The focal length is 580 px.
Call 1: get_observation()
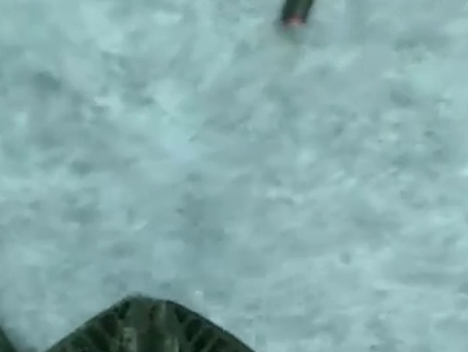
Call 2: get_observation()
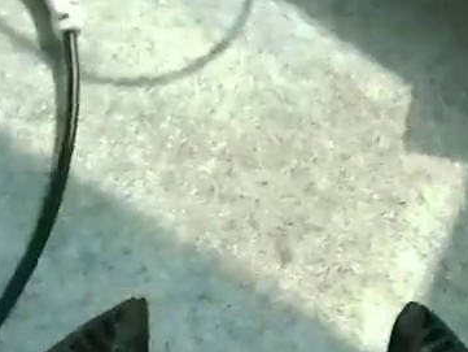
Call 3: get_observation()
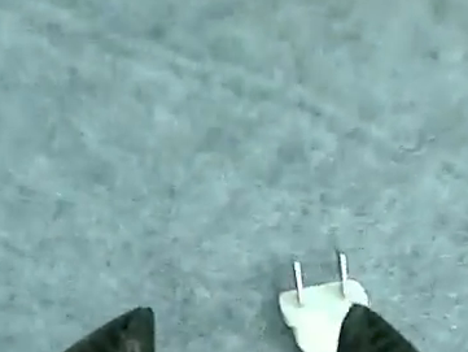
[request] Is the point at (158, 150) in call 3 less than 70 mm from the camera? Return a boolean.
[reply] False
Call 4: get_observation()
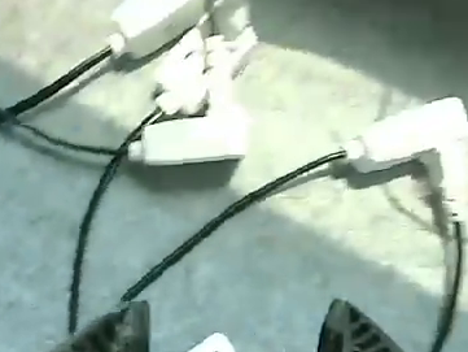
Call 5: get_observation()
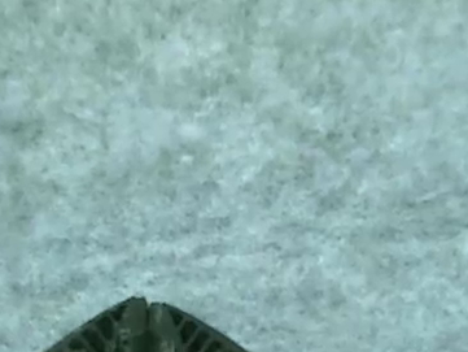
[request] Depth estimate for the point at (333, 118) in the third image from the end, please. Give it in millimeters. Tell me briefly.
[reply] About 164 mm.
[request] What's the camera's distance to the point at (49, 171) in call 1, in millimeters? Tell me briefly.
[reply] The point at (49, 171) in call 1 sits about 130 mm away.
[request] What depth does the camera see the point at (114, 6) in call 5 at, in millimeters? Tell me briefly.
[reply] I'd say 124 mm.
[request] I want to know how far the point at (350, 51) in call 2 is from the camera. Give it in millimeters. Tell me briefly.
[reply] Somewhere near 215 mm.
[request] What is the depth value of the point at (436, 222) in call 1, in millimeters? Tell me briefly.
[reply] Looks like 132 mm.
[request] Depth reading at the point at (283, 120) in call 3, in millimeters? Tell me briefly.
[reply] 163 mm or so.
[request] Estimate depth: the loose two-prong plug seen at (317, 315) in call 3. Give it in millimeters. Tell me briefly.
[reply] Estimated at 175 mm.
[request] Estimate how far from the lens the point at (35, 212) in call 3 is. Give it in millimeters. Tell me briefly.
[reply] Its depth is about 165 mm.
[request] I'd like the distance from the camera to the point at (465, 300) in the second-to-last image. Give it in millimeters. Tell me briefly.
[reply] Around 290 mm.
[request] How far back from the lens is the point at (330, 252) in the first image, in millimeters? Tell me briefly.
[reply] I'd estimate 134 mm.
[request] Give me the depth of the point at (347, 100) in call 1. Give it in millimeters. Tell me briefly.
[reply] Estimated at 127 mm.
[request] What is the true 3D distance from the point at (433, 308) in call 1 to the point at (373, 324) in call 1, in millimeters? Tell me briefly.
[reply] My estimate is 14 mm.
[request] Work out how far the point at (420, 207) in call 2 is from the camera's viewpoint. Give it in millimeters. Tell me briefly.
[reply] Roughly 211 mm.
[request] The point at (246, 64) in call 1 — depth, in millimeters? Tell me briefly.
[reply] 126 mm or so.
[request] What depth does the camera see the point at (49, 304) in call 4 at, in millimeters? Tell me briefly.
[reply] Looks like 277 mm.
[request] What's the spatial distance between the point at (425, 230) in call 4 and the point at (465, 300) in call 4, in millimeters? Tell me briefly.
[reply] About 38 mm, straight-line.
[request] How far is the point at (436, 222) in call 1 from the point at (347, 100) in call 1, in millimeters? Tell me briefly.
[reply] Straight line: 34 mm.
